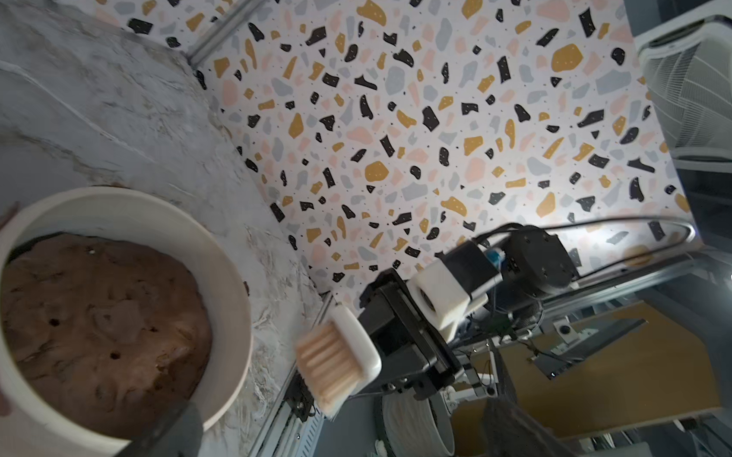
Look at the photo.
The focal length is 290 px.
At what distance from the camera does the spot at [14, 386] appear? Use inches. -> About 5.1 in.
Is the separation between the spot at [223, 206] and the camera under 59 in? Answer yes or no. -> Yes.
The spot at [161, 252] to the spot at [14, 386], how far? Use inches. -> About 7.5 in.
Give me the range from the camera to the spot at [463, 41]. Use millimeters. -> About 743 mm.
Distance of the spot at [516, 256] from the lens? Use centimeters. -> About 24.4 cm.
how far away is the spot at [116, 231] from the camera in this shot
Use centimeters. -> About 26.8 cm.
